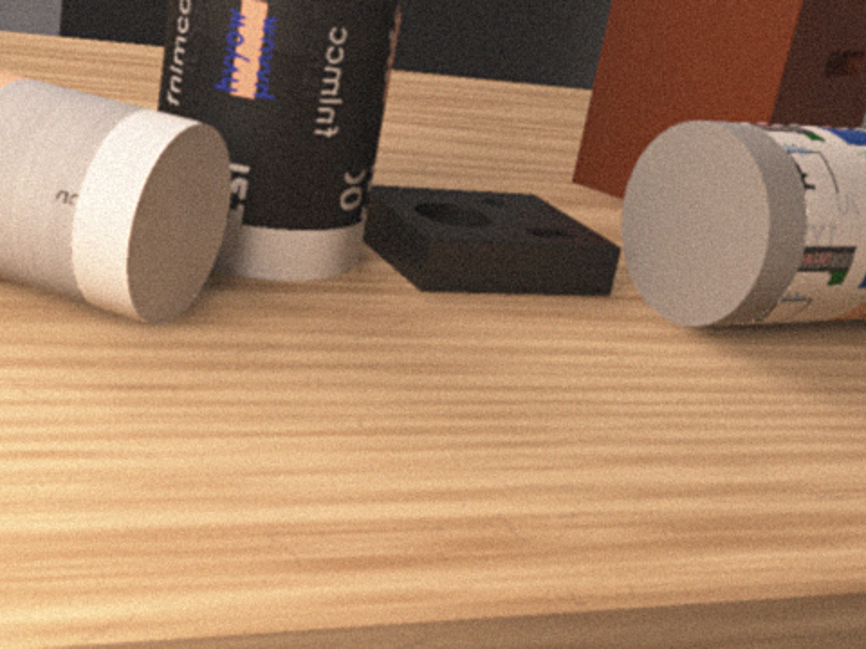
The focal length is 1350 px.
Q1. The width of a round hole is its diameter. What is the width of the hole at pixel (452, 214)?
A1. around 2.5 centimetres

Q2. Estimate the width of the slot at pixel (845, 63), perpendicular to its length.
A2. around 1.0 centimetres

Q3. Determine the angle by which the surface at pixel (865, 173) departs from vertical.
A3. around 48°

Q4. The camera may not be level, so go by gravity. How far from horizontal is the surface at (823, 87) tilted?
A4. around 89°

